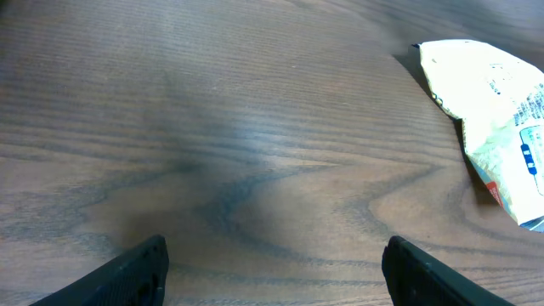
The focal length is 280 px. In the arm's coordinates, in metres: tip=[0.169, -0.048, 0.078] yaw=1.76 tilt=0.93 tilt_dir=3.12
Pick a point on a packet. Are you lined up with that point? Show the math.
Packet: at (486, 85)
Spot straight below the gripper: (230, 266)
Offset right in the image ≈ 0.245 m
Offset up in the image ≈ 0.179 m
Image right, in the arm's axes = (cos(yaw), sin(yaw)) = (cos(1.76), sin(1.76)) = (-0.188, 0.982)
Image up, in the arm's axes = (-sin(yaw), cos(yaw)) = (-0.982, -0.188)
Move = offset right × image right + offset up × image up = 0.245 × (-0.188, 0.982) + 0.179 × (-0.982, -0.188) = (-0.222, 0.207) m
New position = tip + move = (0.169, -0.048) + (-0.222, 0.207) = (-0.053, 0.159) m
Distance to move = √((-0.222)² + 0.207²) = 0.304 m
Lined up (within 0.02 m)? 0.304 ≥ 0.02, so no
